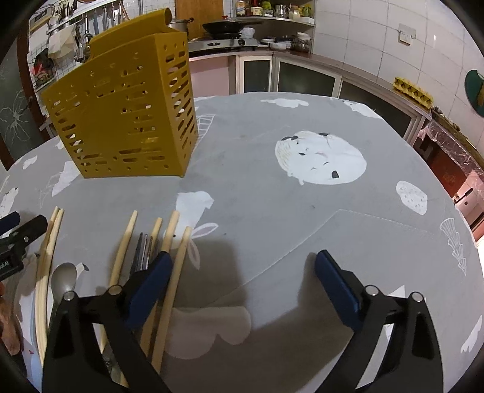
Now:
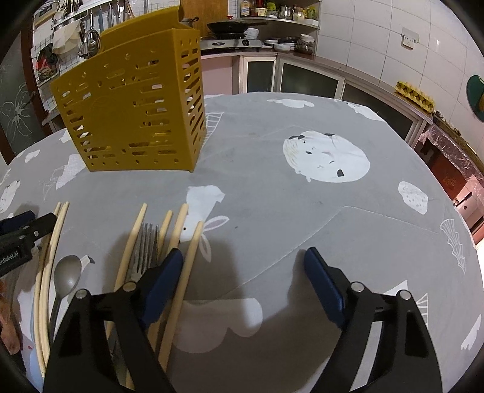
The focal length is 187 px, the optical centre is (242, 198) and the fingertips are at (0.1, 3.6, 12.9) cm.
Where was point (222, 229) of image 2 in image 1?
[211, 236]
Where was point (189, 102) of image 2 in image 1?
[177, 106]
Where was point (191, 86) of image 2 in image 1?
[179, 89]
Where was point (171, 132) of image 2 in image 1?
[160, 138]
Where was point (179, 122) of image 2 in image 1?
[166, 127]
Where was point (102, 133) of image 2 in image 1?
[94, 140]
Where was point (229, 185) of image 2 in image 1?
[219, 190]
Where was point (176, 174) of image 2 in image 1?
[167, 180]
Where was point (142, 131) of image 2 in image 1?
[131, 138]
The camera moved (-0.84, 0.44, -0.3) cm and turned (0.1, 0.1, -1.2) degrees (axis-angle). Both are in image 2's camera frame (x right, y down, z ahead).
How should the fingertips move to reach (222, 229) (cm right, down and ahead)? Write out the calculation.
In image 1: (211, 236)
Lens distortion: small
Corrected for the turn = (211, 236) rotated by (-0.1, -0.1, 1.2) degrees = (210, 236)
Shift in x = 210 − 222 = -12 px
Pixels from centre = 210 − 242 = -32 px
Depth = (focal length × move right − pixels from centre × move ahead) ÷ shift = (187 × (-0.84) − (-32) × (-0.3)) ÷ (-12) = (-157.08 − 9.6) ÷ (-12) = -166.68 ÷ (-12) = 13.9 cm
Right of the camera = (x − centre x) × depth ÷ focal length = (222 − 242) × 13.9 ÷ 187 = -1.5 cm
Down from the camera = (y − centre y) × depth ÷ focal length = (229 − 198) × 13.9 ÷ 187 = 2.3 cm
From the fingertips = (right, down, depth) − fingertips = (-1.5, 2.3, 13.9) − (0.1, 3.6, 12.9) = (-1.6, -1.3, 1.0) cm
Would the fingertips close on that exact spot? maybe
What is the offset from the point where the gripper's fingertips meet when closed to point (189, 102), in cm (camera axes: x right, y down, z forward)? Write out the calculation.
In image 1: (177, 106)
Lens distortion: too large to triangulate
Depth by eye ≈ 14.2 cm
Right of the camera ≈ -4.6 cm
Down from the camera ≈ -8.4 cm
From the fingertips = (right, down, depth) − fingertips = (-4.6, -8.4, 14.2) − (0.1, 3.6, 12.9) = (-4.7, -12.0, 1.3) cm
Would the fingertips close on that exact spot? no
